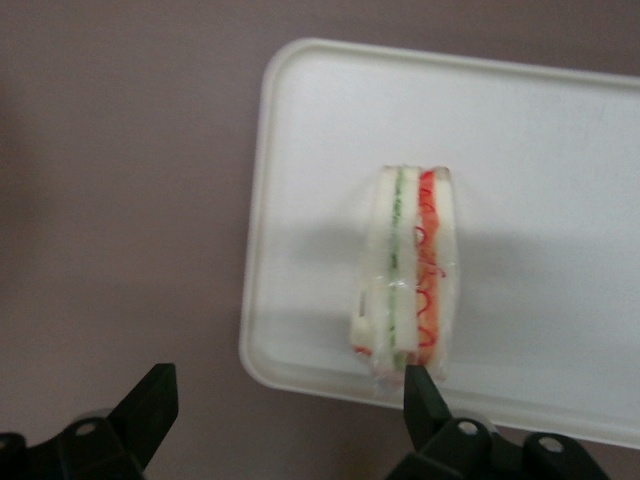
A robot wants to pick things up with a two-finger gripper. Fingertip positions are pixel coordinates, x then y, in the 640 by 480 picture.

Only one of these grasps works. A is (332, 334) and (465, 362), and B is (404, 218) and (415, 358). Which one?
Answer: A

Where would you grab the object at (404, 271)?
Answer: [[348, 292], [467, 309]]

